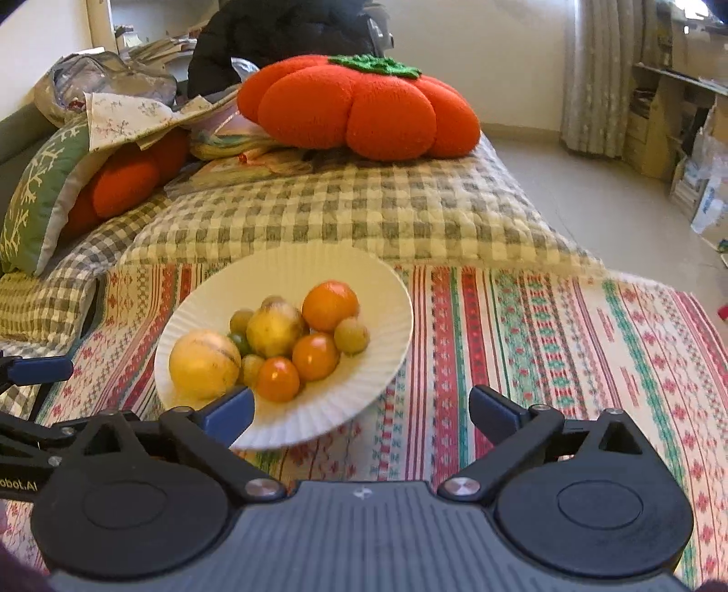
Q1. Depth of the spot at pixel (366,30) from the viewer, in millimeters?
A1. Close to 726 millimeters.

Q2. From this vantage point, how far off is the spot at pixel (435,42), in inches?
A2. It's 60.4 inches away.

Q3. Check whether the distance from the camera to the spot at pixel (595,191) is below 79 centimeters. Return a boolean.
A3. False

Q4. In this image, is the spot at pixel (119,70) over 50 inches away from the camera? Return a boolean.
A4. False

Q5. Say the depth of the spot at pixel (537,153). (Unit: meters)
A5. The camera is 1.653 meters from the spot at pixel (537,153).

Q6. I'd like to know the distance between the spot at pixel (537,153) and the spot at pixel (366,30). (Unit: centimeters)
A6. My estimate is 138.7 centimeters.

